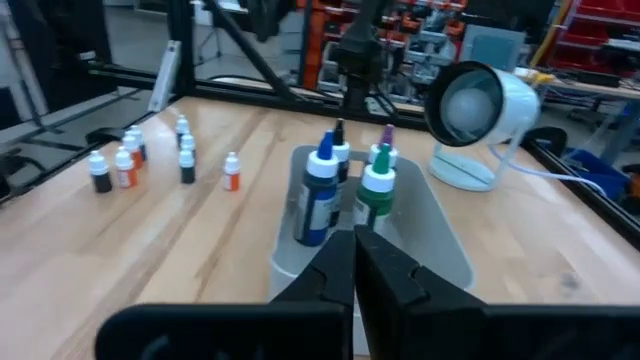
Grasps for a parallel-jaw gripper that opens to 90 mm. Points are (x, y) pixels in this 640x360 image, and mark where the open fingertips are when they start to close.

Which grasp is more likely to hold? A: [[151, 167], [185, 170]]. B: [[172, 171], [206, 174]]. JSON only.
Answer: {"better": "B", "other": "finger_hits_object"}

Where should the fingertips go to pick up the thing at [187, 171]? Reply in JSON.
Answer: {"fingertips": [[171, 175], [204, 172]]}

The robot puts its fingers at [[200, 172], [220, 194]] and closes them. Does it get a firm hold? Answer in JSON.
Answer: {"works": false, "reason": "misses"}

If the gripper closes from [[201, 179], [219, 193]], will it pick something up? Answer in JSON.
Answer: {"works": false, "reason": "misses"}

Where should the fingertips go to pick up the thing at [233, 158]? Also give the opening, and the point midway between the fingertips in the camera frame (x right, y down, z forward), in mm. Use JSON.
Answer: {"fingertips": [[221, 167], [242, 188]], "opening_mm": 56, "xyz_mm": [-111, -5, 401]}

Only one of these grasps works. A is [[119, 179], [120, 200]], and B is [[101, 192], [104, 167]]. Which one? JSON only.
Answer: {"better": "B", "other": "finger_hits_object"}

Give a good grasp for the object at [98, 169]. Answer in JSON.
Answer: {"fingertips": [[84, 194], [110, 165]]}

